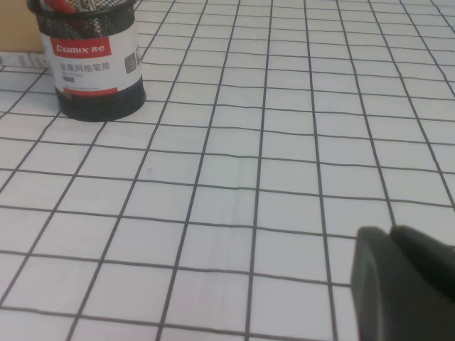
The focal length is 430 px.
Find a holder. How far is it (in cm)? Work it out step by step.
Position in the image: (93, 64)
Endpoints: (48, 62), (139, 54)
Span in the image = √((139 - 48)² + (62 - 54)²) = 91 px
Real span ≈ 7.6 cm
Distance from the camera = focal length · real span / span in the image = 430 · 7.6 / 91 = 35.9 cm
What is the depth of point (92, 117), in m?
0.390
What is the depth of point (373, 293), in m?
0.098
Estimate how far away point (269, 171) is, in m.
0.342
